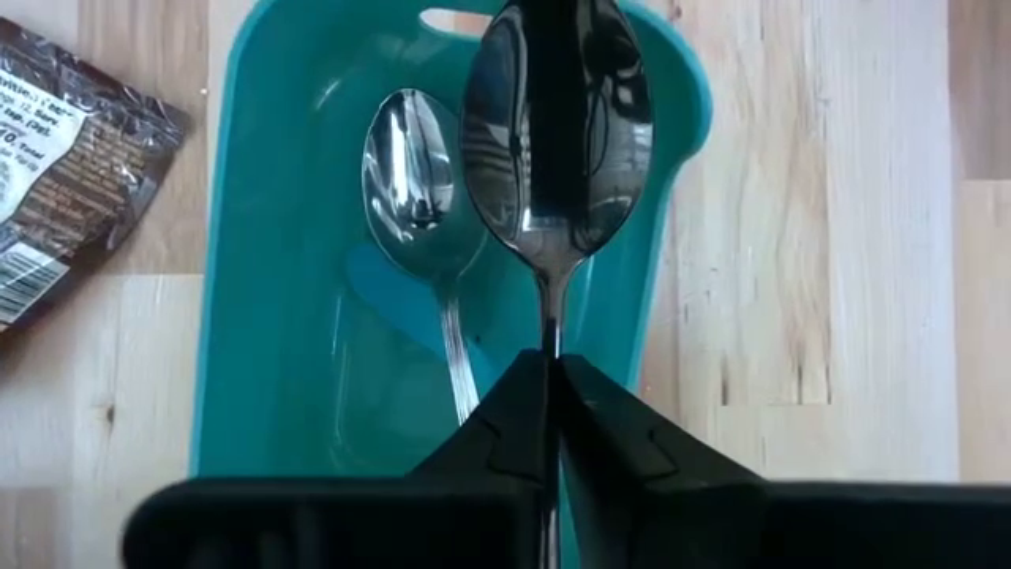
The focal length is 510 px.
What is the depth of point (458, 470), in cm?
5.9
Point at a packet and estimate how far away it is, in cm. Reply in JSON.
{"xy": [92, 136], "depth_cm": 17.9}
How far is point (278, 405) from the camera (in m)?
0.14
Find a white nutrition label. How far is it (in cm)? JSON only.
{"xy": [40, 119], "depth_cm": 17.9}
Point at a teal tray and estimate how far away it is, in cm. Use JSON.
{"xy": [324, 395], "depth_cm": 16.7}
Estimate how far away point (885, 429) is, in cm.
17.7
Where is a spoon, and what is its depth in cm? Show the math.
Pixel: (556, 141)
Opposite edges: (466, 180), (645, 180)
Size in pixels = 645 - 466 = 179 px
True size ≈ 3.4 cm
Distance from the camera = focal length * true size / size in pixels = 510 * 3.4 / 179 = 9.7 cm
